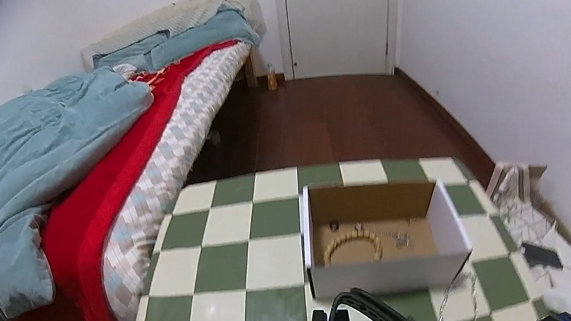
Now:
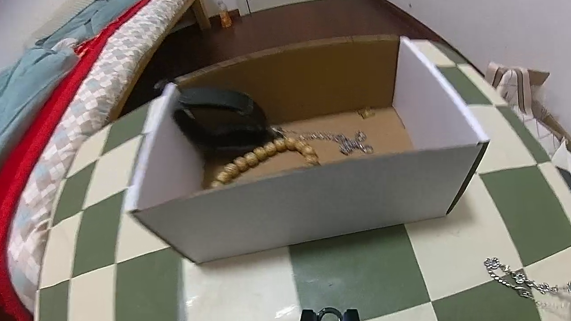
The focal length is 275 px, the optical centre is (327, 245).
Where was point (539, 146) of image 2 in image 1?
[514, 241]
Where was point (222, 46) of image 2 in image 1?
[265, 106]
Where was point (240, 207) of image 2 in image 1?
[360, 272]
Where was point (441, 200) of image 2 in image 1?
[447, 276]
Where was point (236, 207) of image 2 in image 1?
[359, 272]
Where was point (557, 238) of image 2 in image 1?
[515, 298]
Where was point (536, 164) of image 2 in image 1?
[509, 253]
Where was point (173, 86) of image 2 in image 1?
[306, 190]
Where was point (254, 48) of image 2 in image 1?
[299, 118]
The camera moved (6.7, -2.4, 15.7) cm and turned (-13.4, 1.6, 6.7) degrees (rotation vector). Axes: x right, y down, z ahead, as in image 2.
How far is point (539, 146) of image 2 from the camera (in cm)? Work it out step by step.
Same point in image 1: (514, 241)
Lens distortion: too large to triangulate
Depth by eye ~ 20.0 cm
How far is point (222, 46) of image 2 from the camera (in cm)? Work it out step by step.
Same point in image 1: (265, 106)
Lens distortion: too large to triangulate
Depth by eye ~ 122.3 cm
